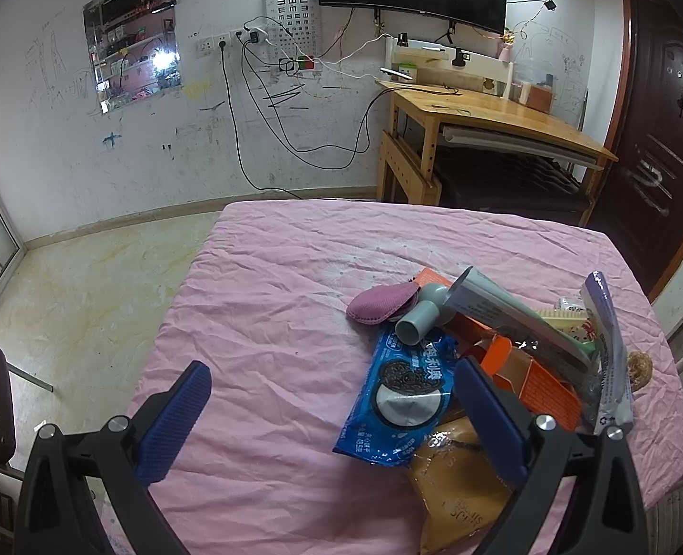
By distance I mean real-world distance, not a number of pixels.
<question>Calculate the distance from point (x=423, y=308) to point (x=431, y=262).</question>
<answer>0.3 feet</answer>
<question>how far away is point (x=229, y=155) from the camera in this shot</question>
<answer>4.7 feet</answer>
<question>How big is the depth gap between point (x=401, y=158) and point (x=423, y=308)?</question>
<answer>3.3 feet</answer>
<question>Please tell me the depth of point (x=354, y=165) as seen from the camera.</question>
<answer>5.1 feet</answer>
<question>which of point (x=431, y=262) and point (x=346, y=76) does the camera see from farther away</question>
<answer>Point (x=346, y=76)</answer>
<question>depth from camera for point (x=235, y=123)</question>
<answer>4.3 feet</answer>
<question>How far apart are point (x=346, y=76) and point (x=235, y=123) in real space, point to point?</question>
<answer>2.0 feet</answer>
